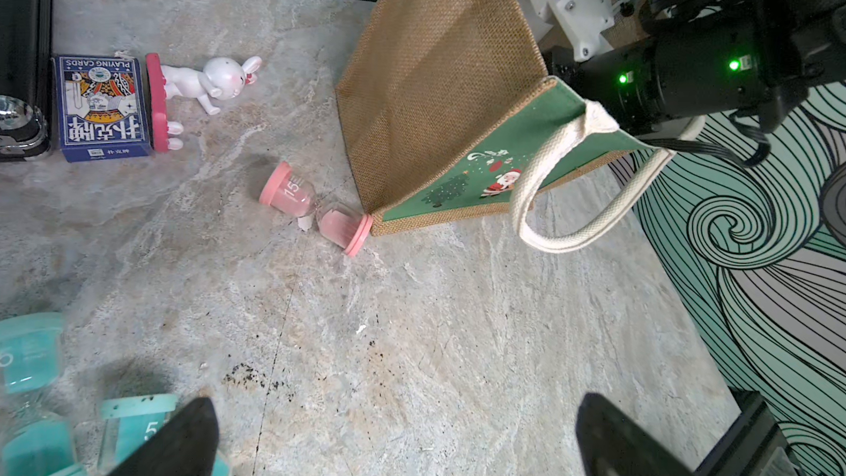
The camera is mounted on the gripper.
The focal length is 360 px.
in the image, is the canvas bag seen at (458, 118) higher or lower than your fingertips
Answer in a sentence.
The canvas bag seen at (458, 118) is higher in the image.

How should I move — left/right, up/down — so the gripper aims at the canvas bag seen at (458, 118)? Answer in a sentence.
Move 46 mm to the right and 20 mm up to align with the canvas bag.

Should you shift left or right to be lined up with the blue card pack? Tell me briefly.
The blue card pack? left.

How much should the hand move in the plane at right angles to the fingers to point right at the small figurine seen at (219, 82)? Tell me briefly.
Move 169 mm to the left and 28 mm up.

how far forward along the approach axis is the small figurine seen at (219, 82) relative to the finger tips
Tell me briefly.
294 mm along the approach axis.

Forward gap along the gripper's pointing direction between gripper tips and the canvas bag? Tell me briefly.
The canvas bag: 200 mm.

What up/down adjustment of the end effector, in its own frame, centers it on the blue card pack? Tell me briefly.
Target offset 25 mm up.

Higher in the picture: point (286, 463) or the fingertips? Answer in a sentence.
In the picture, the fingertips appear higher than point (286, 463).

